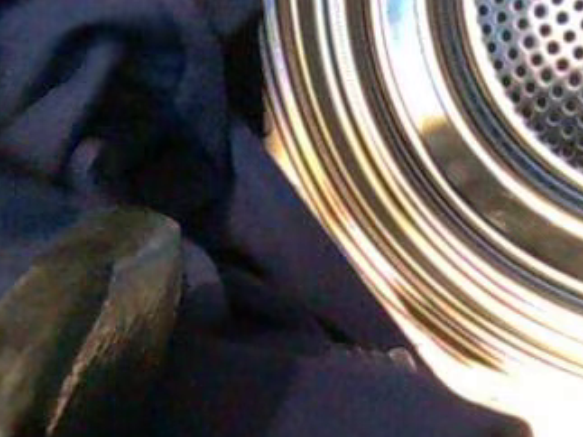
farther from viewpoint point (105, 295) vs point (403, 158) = Point (403, 158)
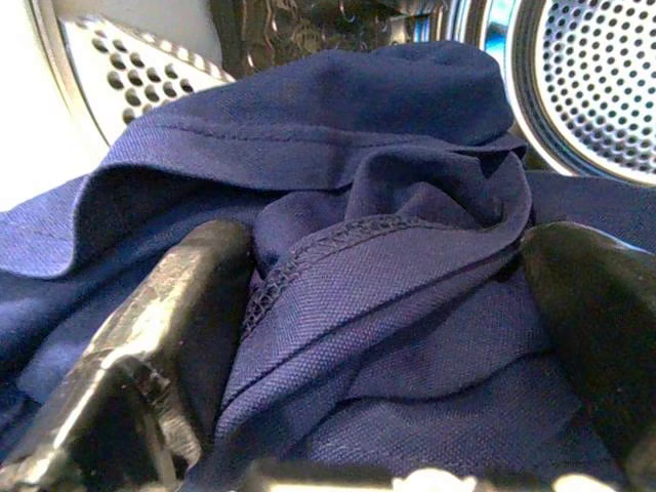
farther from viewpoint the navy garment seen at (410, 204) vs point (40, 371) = The navy garment seen at (410, 204)
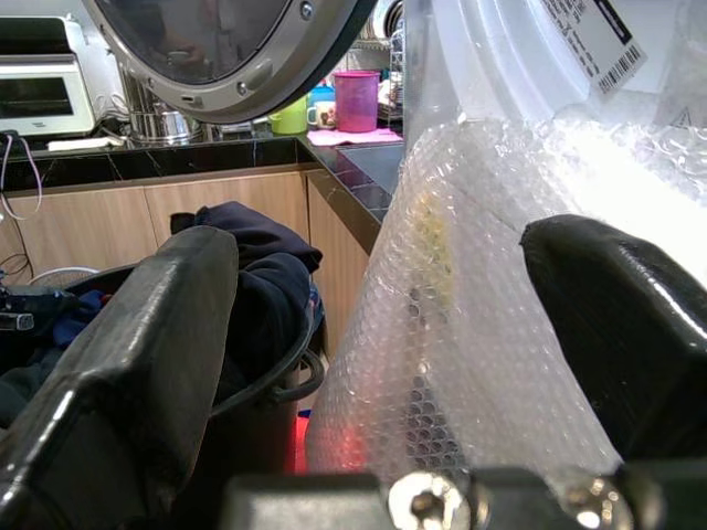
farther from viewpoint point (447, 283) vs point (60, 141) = Point (60, 141)
